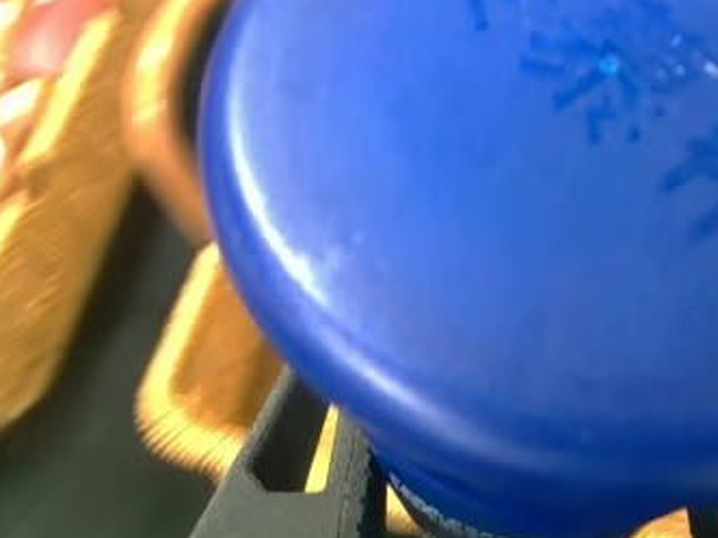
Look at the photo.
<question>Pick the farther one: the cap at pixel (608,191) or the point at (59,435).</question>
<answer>the point at (59,435)</answer>
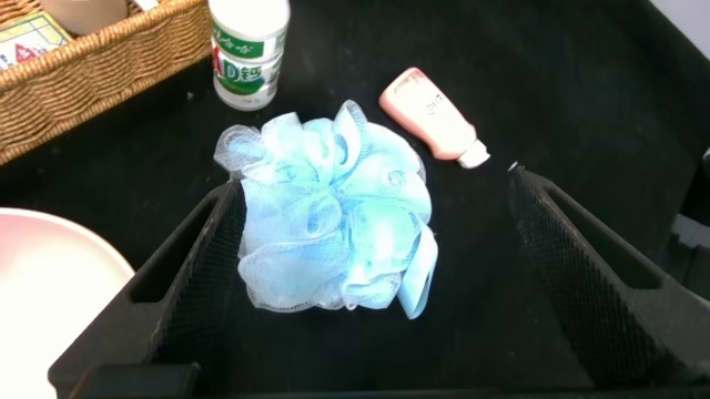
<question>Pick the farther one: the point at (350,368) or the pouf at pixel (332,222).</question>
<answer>the point at (350,368)</answer>
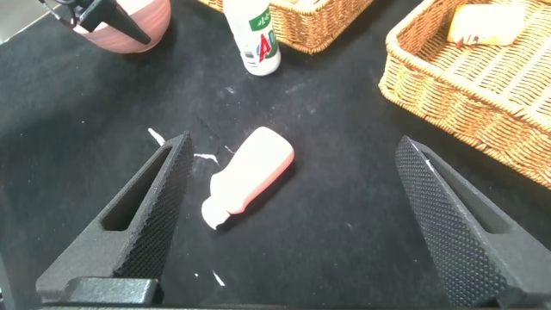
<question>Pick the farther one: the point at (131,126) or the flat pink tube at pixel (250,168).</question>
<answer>the point at (131,126)</answer>
